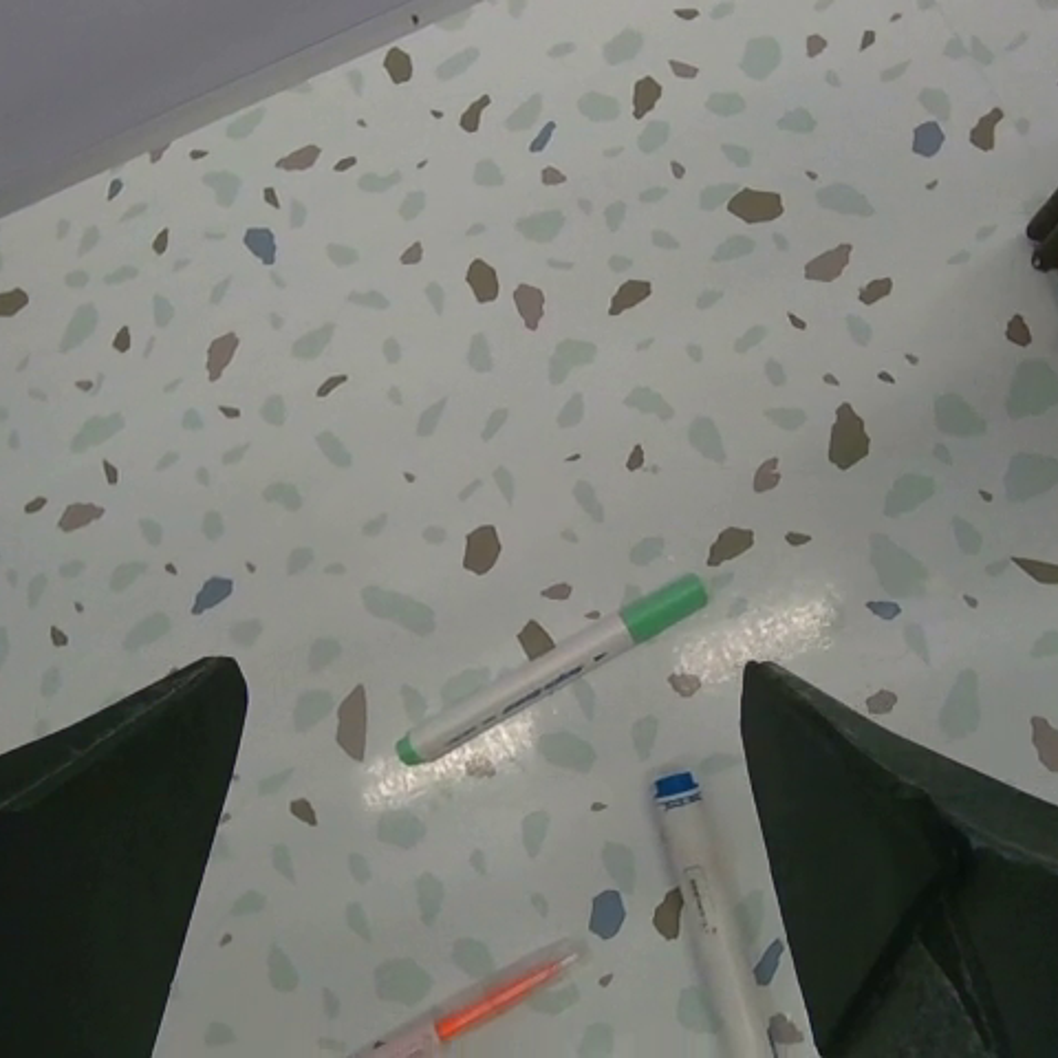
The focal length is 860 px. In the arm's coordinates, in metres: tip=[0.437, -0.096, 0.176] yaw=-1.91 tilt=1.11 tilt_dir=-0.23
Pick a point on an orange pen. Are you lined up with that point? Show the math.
Orange pen: at (530, 975)
Spot straight below the gripper: (597, 722)
Offset right in the picture ≈ -0.024 m
Offset up in the picture ≈ -0.084 m
Picture right, in the arm's axes = (cos(yaw), sin(yaw)) = (cos(-1.91), sin(-1.91)) = (-0.333, -0.943)
Picture up, in the arm's axes = (-sin(yaw), cos(yaw)) = (0.943, -0.333)
Move = offset right * picture right + offset up * picture up = -0.024 * (-0.333, -0.943) + (-0.084) * (0.943, -0.333) = (-0.071, 0.051) m
Goal = tip + move = (0.437, -0.096) + (-0.071, 0.051) = (0.366, -0.045) m
Distance to move = sqrt((-0.071)^2 + 0.051^2) = 0.087 m
Lined up (within 0.02 m)? 0.087 >= 0.02, so no
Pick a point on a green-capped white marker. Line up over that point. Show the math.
Green-capped white marker: at (677, 600)
Spot straight below the gripper: (597, 722)
Offset right in the picture ≈ 0.029 m
Offset up in the picture ≈ 0.041 m
Picture right, in the arm's axes = (cos(yaw), sin(yaw)) = (cos(-1.91), sin(-1.91)) = (-0.333, -0.943)
Picture up, in the arm's axes = (-sin(yaw), cos(yaw)) = (0.943, -0.333)
Move = offset right * picture right + offset up * picture up = 0.029 * (-0.333, -0.943) + 0.041 * (0.943, -0.333) = (0.029, -0.041) m
Goal = tip + move = (0.437, -0.096) + (0.029, -0.041) = (0.466, -0.137) m
Distance to move = sqrt(0.029^2 + (-0.041)^2) = 0.050 m
Lined up before the move (within 0.02 m)? 0.050 >= 0.02, so no
